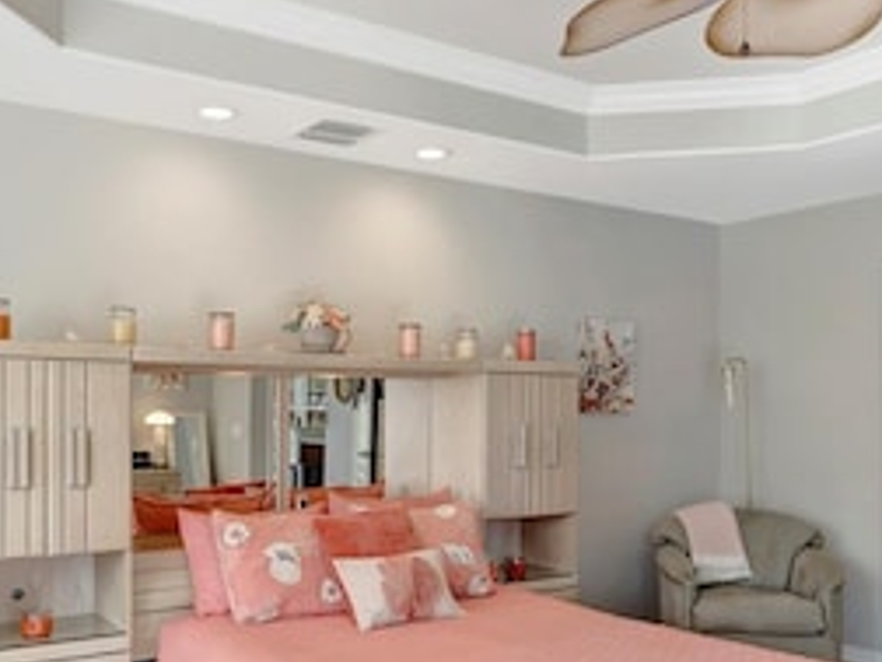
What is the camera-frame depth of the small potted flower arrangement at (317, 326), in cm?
428.5
